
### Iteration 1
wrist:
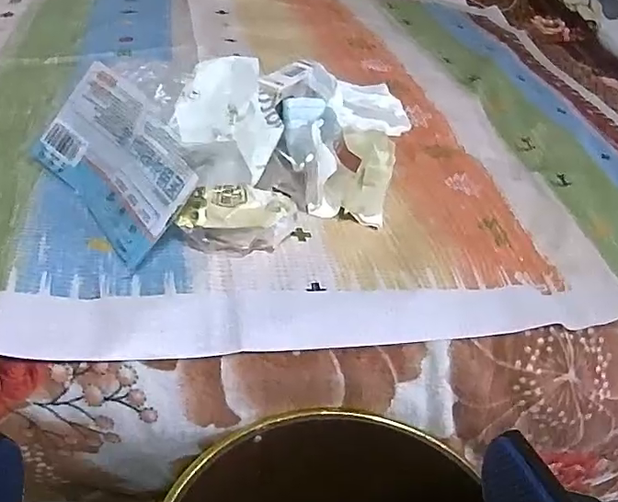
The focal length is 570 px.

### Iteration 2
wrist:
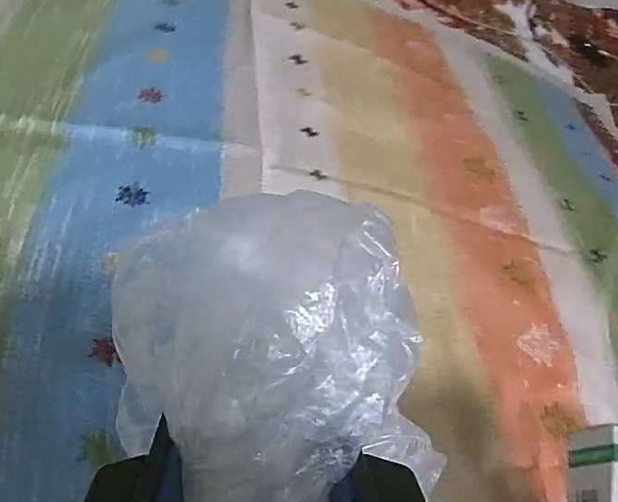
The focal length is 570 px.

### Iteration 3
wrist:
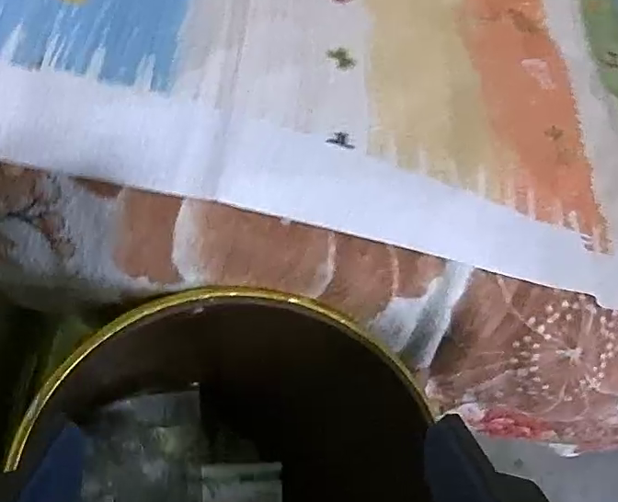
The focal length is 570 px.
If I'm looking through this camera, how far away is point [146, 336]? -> 29.0 cm.
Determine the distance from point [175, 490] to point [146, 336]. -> 16.2 cm.
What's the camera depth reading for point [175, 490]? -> 38.3 cm.
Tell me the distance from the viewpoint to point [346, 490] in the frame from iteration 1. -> 44.1 cm.
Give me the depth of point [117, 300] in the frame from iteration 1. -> 34.8 cm.
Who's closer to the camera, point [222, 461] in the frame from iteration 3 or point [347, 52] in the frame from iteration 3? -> Point [347, 52] in the frame from iteration 3.
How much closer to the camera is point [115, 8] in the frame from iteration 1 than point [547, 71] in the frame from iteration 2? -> 13.8 cm.
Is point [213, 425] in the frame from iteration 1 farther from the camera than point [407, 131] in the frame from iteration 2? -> No.
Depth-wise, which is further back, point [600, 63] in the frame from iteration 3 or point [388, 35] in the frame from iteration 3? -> Point [600, 63] in the frame from iteration 3.
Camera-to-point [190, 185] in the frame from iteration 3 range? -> 23.9 cm.
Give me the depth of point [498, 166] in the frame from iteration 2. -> 59.3 cm.
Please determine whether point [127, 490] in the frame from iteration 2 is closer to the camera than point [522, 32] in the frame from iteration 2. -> Yes.
